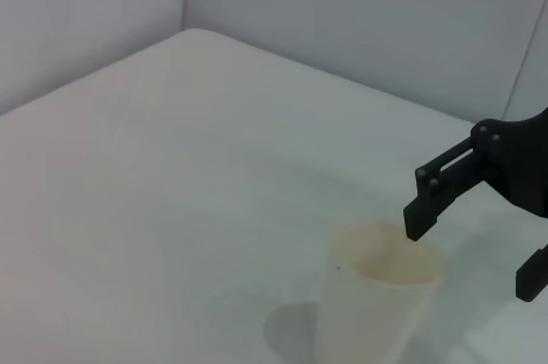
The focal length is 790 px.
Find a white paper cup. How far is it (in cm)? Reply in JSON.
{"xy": [362, 323], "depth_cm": 44.1}
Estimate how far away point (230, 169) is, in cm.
65.1
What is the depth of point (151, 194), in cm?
58.9
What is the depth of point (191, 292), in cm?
50.4
